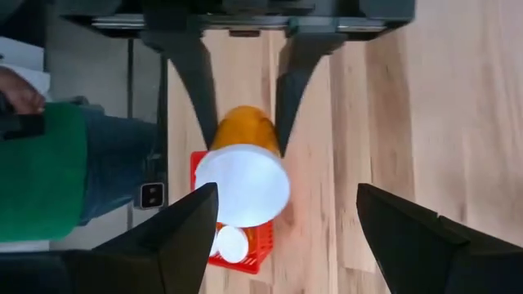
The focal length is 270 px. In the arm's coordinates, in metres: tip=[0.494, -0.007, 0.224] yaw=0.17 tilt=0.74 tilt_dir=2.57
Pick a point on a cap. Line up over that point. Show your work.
Cap: at (243, 185)
Where the gripper would land: (386, 184)
Error right in the image ≈ -0.023 m
Error up in the image ≈ 0.003 m
Image right, in the arm's axes = (cos(yaw), sin(yaw)) = (cos(0.17), sin(0.17)) = (0.986, 0.169)
Image up, in the arm's axes = (-sin(yaw), cos(yaw)) = (-0.169, 0.986)
Move = error right × image right + error up × image up = -0.023 × (0.986, 0.169) + 0.003 × (-0.169, 0.986) = (-0.023, -0.001) m
Target = tip + move = (0.494, -0.007) + (-0.023, -0.001) = (0.471, -0.008) m
Length of the move = √((-0.023)² + (-0.001)²) = 0.023 m
Lined up before moving (within 0.02 m)? 0.023 ≥ 0.02, so no
